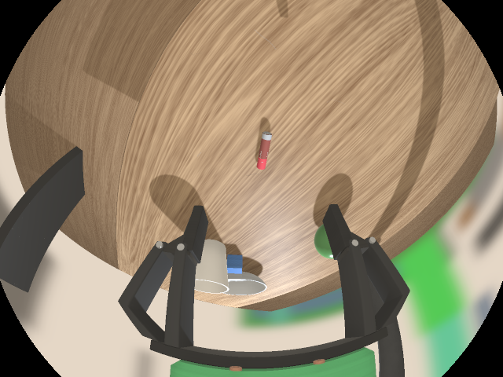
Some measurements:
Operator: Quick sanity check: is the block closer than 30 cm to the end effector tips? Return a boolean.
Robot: true
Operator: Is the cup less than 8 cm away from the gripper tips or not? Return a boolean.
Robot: false
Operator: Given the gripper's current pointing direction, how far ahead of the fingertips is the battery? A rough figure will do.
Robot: 9 cm
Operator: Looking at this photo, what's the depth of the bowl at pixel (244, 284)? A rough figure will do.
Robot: 44 cm
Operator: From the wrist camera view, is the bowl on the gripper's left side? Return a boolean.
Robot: true
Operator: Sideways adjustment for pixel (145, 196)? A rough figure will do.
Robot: 18 cm to the left
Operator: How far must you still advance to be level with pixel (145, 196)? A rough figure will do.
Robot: 9 cm
